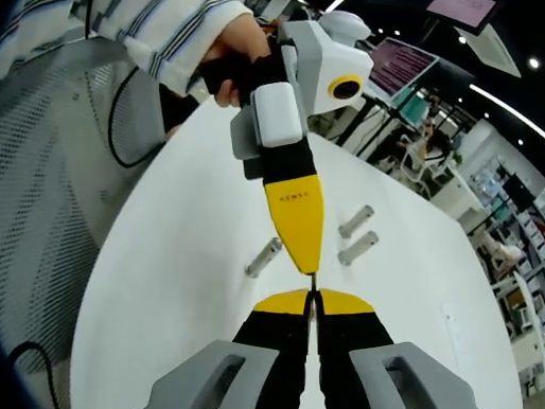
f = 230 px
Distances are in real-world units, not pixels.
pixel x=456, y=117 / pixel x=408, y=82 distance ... 5600 mm.
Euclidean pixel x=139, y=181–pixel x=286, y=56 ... 218 mm.
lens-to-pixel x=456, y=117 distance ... 3878 mm.
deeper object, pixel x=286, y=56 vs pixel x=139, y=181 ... Pixel x=139, y=181.
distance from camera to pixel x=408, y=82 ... 512 mm.
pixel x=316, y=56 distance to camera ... 115 mm.
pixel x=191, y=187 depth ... 275 mm.
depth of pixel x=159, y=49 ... 125 mm.
